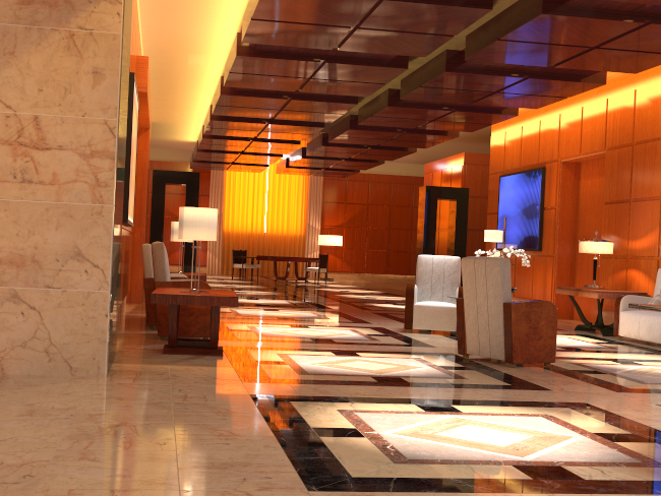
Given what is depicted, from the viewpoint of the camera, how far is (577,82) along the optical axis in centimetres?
1184

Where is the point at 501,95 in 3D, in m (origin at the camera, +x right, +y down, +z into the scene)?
(2.42, -2.17, 12.91)

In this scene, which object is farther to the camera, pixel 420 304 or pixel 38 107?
pixel 420 304

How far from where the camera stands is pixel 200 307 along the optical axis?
28.8 feet

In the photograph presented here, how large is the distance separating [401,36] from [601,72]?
3512mm

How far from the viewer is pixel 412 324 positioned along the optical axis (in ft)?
36.4

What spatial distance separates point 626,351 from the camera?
33.3ft

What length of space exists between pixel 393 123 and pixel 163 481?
1307cm

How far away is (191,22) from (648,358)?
7759 millimetres

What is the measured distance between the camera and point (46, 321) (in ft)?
20.0

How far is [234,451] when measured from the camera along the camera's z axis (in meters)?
4.13

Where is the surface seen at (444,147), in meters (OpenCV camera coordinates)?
(3.36, -2.95, 26.80)

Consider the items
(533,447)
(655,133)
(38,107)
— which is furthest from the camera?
(655,133)

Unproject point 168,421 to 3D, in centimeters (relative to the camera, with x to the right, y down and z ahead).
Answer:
(-86, 92, 476)

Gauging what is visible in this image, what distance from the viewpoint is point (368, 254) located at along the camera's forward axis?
103 feet

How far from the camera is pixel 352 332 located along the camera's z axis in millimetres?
10677

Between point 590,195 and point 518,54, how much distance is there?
5203mm

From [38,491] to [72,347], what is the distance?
2.93 meters

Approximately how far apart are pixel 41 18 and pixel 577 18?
5.12 metres

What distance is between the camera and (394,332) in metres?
11.0

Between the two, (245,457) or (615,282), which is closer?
(245,457)

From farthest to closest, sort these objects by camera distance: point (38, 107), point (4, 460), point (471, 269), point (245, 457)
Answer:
point (471, 269) > point (38, 107) > point (245, 457) > point (4, 460)

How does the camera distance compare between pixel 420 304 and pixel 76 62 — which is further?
pixel 420 304
